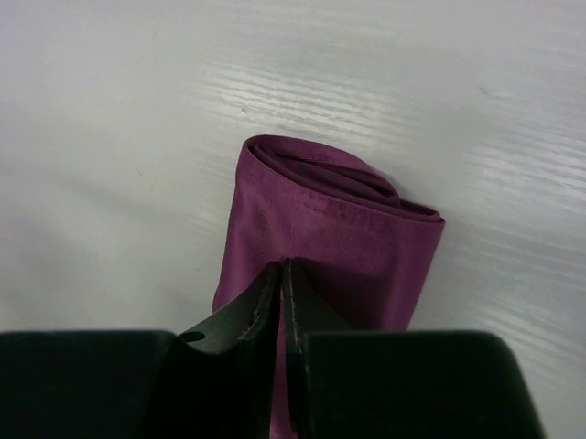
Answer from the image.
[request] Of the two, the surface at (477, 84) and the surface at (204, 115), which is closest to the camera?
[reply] The surface at (477, 84)
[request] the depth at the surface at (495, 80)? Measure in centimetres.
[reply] ~12.7 centimeters
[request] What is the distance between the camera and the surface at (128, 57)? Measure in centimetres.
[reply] ~17.5 centimeters
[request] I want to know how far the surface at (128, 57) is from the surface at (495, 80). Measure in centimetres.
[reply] ~16.3 centimeters
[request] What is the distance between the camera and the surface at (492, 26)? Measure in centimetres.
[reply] ~12.4 centimeters
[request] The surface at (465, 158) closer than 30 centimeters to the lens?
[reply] Yes
